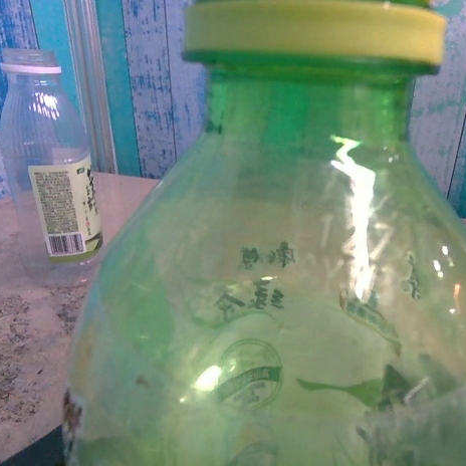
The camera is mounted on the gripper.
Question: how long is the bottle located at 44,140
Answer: around 0.198 m

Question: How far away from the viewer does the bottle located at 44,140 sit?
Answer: Depth: 0.305 m.

